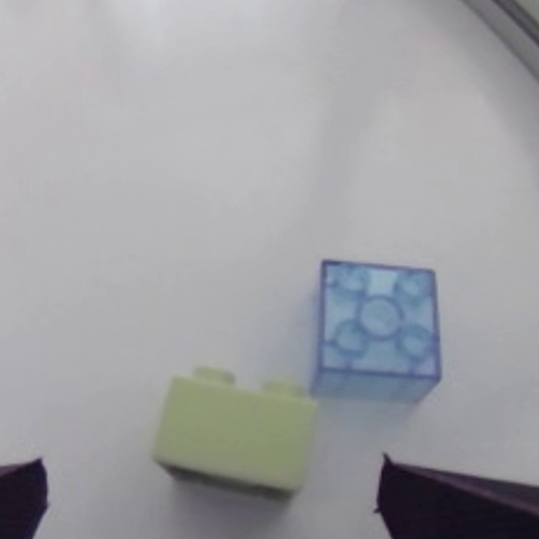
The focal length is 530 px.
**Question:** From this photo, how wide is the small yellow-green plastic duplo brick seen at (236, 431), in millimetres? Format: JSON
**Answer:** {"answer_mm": 20}

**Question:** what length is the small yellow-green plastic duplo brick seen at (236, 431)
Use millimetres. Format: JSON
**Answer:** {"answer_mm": 31}

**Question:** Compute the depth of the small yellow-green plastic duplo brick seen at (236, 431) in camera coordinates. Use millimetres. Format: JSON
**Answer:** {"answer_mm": 108}

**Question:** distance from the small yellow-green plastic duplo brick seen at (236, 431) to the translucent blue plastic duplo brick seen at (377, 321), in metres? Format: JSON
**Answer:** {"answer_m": 0.048}

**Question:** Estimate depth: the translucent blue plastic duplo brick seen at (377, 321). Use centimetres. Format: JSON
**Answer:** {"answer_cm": 12.8}

